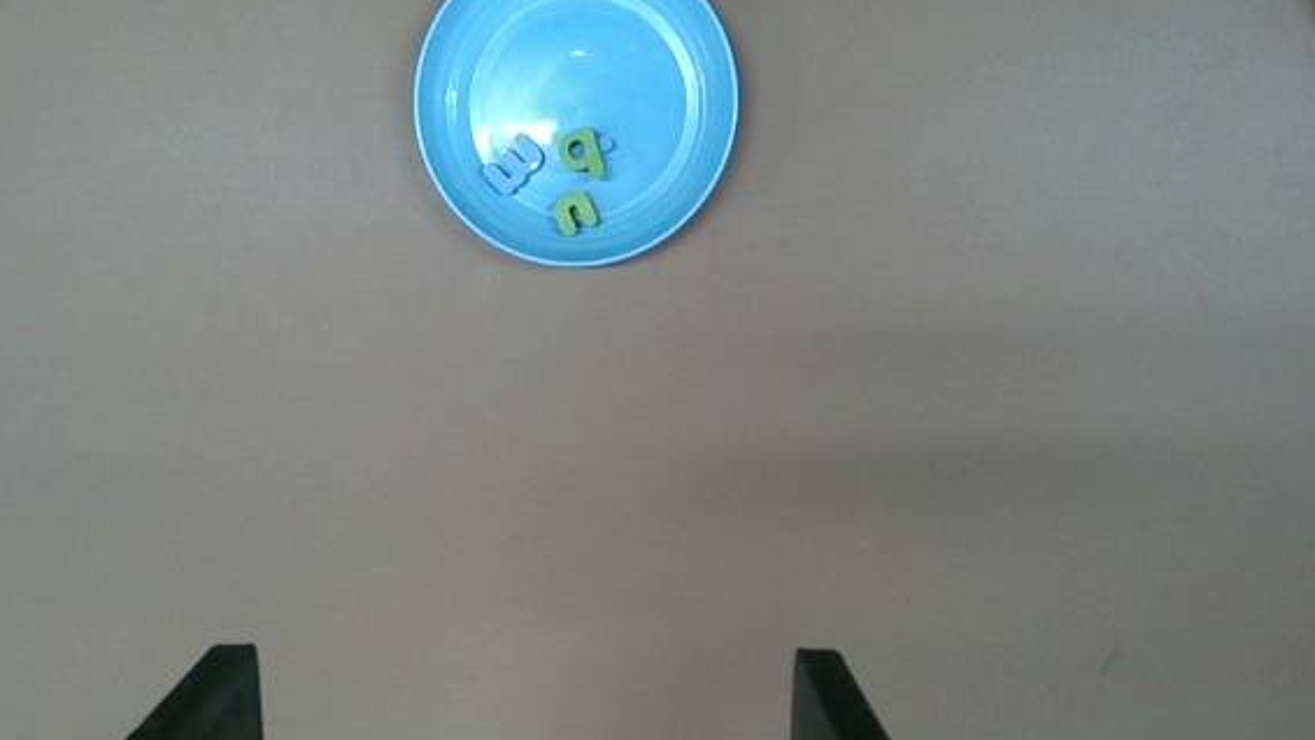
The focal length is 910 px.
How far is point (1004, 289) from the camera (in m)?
0.578
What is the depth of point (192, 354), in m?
0.615
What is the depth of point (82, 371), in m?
0.621
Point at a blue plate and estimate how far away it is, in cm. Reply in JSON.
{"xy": [578, 33], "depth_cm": 56.4}
